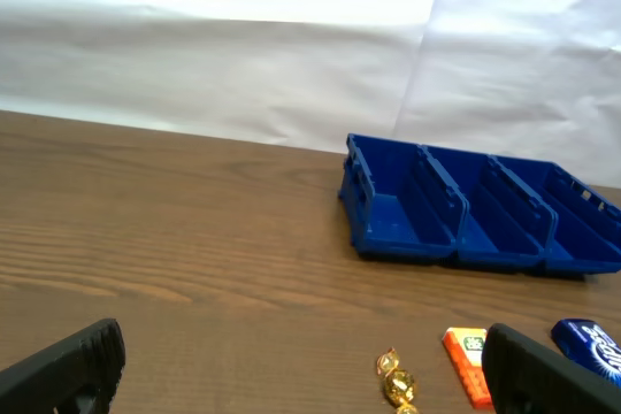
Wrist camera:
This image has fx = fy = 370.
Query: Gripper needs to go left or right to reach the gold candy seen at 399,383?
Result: Measured against the claw, the gold candy seen at 399,383 lies right.
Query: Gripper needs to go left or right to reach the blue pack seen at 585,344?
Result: Measured against the claw, the blue pack seen at 585,344 lies right.
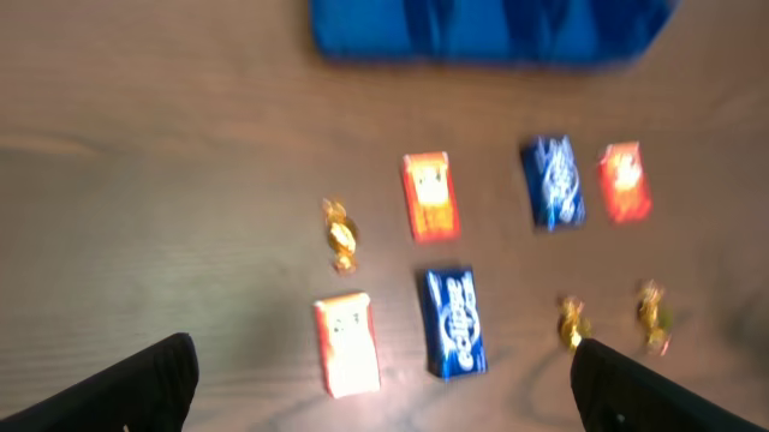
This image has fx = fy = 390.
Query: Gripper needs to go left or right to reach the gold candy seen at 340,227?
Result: Measured against the claw, the gold candy seen at 340,227 lies left.
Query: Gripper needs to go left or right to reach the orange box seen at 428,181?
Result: Measured against the claw, the orange box seen at 428,181 lies right.
